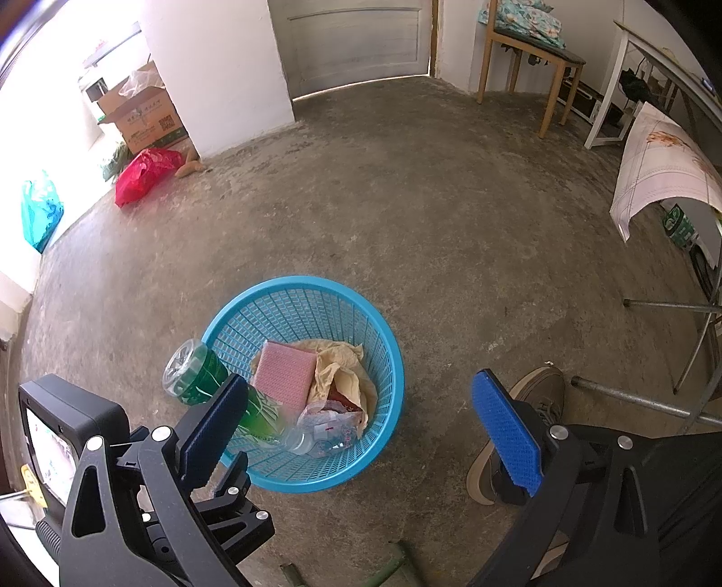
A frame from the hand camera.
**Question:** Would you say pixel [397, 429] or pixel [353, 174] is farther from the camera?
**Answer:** Pixel [353, 174]

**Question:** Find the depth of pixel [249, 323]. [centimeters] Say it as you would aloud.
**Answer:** Thirty-six centimetres

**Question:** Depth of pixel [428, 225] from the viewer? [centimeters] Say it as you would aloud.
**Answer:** Sixty-two centimetres

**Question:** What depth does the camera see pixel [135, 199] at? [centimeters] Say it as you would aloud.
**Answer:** Seventy-seven centimetres

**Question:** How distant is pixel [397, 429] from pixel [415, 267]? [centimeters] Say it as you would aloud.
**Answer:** Thirty-two centimetres

